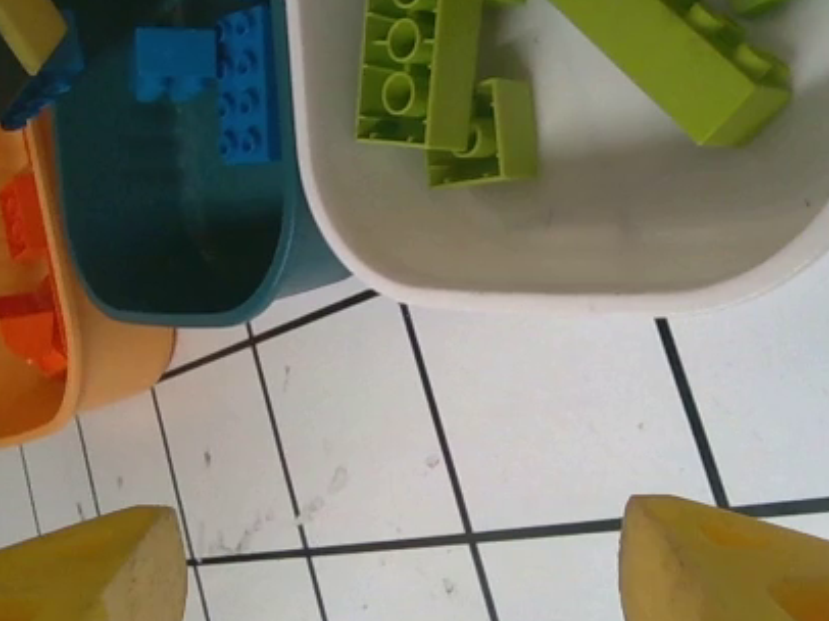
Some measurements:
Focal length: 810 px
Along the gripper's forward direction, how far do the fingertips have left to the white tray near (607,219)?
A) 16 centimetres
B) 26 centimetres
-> A
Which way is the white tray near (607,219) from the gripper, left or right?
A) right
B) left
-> A
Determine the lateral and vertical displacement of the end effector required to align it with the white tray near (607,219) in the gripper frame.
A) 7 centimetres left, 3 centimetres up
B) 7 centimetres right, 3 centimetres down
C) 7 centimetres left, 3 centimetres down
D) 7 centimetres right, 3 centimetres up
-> B
